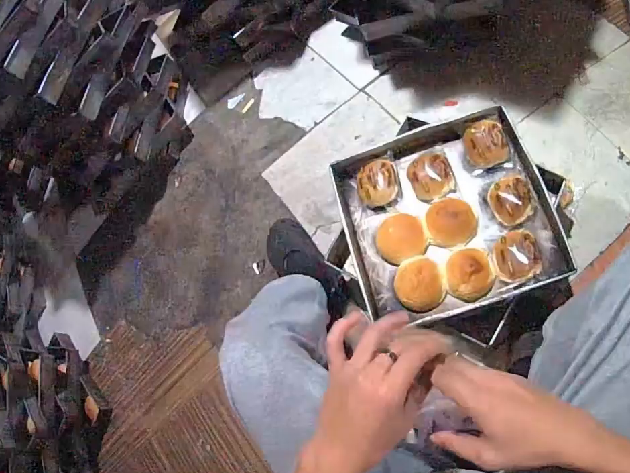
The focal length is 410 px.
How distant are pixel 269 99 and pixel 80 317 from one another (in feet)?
3.537

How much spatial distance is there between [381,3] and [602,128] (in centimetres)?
76.5

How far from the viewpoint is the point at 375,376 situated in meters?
0.342

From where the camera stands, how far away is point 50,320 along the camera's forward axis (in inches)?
56.55

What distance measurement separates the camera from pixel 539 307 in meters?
0.833

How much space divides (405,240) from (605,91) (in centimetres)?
77.3

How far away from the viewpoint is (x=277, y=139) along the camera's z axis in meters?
1.247

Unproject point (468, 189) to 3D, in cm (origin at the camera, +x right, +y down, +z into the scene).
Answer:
(32.7, -10.8, 84.7)

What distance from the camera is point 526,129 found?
1001 millimetres

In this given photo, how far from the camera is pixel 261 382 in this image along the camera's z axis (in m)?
0.495

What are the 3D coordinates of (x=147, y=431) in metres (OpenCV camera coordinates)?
(-0.586, 0.617, 1.189)

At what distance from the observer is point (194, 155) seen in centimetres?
136.5

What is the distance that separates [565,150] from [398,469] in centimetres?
91.0

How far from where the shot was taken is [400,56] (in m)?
1.138

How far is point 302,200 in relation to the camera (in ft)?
3.781

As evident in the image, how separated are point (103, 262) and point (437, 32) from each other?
1.403 m

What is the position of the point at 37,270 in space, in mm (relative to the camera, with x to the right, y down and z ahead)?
(-1218, 93, 1492)

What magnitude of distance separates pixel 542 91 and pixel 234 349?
104.4 cm
